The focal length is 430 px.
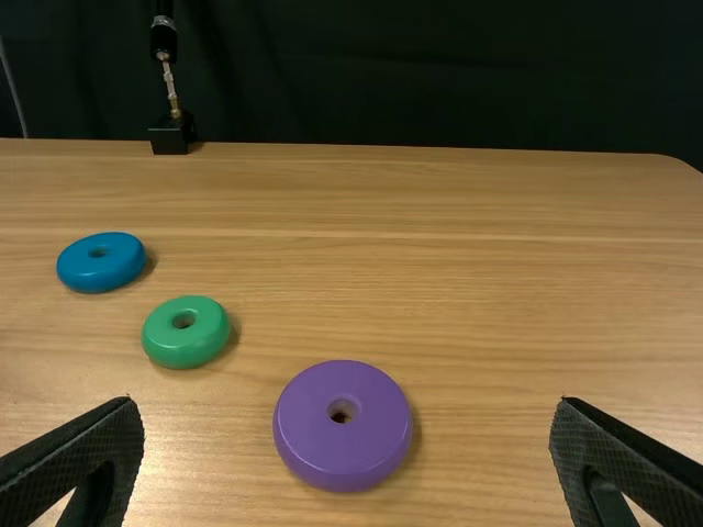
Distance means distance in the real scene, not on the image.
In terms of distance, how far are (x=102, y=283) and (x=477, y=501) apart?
30.5 cm

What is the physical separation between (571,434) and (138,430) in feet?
0.305

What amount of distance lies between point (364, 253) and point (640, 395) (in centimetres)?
23.2

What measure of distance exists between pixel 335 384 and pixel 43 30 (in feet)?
2.401

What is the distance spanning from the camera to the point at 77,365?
0.930 feet

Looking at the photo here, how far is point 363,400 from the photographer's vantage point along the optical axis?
0.242 meters

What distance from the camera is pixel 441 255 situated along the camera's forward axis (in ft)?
1.286

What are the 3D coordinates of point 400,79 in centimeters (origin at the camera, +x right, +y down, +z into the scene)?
(8.4, -28.1, 64.2)

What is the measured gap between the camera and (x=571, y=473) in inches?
3.39

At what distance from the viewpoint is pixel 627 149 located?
673mm

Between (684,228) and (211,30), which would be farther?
(211,30)

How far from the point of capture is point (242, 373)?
28.0 centimetres

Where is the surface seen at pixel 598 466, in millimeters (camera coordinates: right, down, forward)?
(46, 37, 77)

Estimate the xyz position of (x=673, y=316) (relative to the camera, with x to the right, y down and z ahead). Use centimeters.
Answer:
(26.0, 4.1, 33.2)

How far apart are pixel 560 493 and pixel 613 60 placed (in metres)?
0.628

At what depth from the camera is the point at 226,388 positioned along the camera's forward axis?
0.889 feet

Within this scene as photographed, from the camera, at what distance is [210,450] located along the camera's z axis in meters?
0.237

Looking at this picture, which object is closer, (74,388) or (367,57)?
(74,388)

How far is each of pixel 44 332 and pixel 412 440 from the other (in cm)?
26.9

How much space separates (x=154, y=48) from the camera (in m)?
0.535

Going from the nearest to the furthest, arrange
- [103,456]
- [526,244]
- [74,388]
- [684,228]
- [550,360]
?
[103,456], [74,388], [550,360], [526,244], [684,228]

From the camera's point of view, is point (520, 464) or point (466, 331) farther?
point (466, 331)

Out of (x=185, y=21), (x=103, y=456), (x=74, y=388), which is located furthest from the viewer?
(x=185, y=21)
